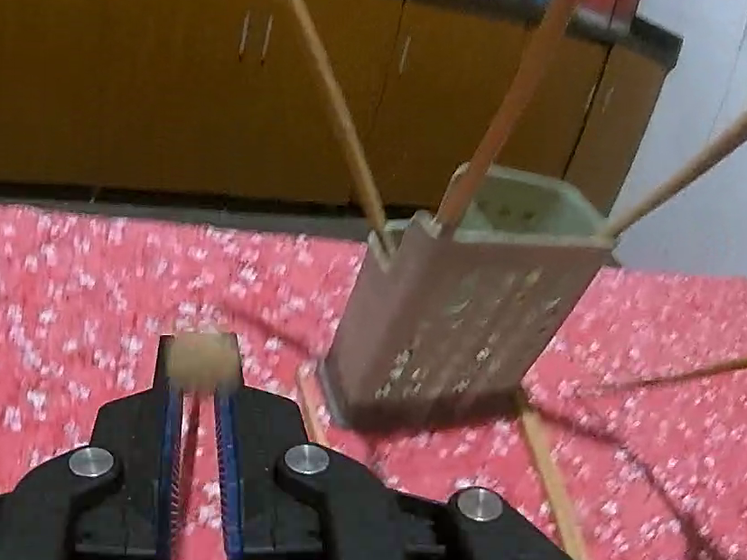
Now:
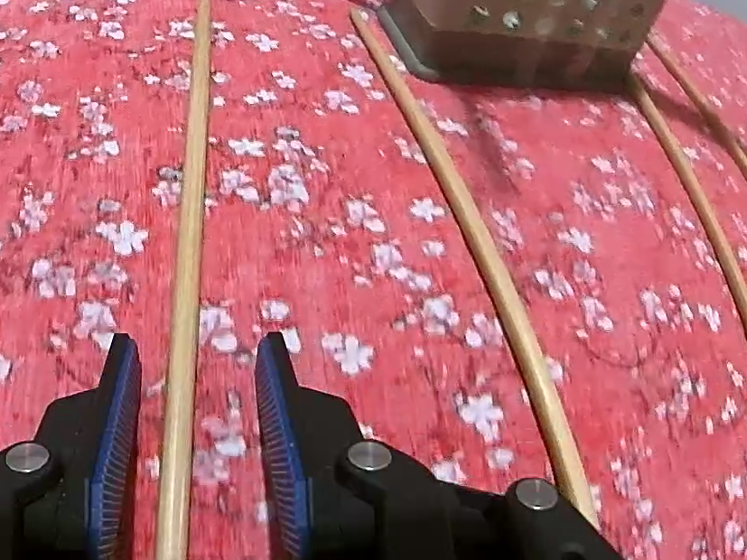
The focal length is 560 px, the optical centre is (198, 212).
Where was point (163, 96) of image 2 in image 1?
hidden
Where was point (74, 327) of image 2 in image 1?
out of view
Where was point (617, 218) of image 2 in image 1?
hidden
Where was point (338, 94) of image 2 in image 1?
hidden
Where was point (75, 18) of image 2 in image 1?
[98, 363]
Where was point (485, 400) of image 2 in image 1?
out of view
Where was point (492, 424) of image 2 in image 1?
out of view
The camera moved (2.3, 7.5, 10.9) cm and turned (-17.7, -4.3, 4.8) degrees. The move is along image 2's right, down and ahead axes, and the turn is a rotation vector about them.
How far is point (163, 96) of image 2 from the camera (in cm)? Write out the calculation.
Same point in image 1: hidden, so can't triangulate
Estimated depth ≈ 19.3 cm
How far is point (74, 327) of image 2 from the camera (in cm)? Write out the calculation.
Same point in image 1: out of view, so can't triangulate
Estimated depth ≈ 13.7 cm
